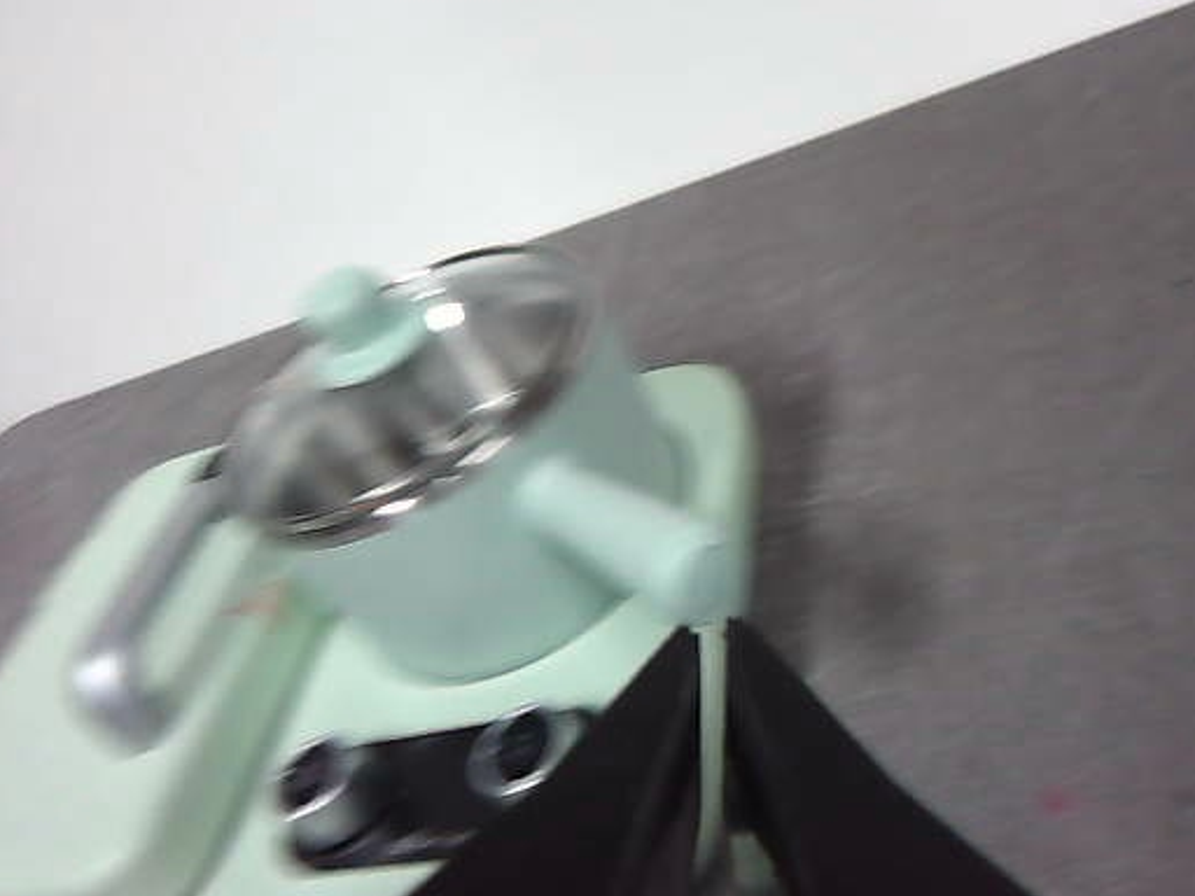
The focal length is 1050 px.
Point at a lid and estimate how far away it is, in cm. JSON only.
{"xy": [421, 369], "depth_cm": 39.4}
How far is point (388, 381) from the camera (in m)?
0.388
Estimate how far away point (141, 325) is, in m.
0.950
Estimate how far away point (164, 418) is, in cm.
87.6
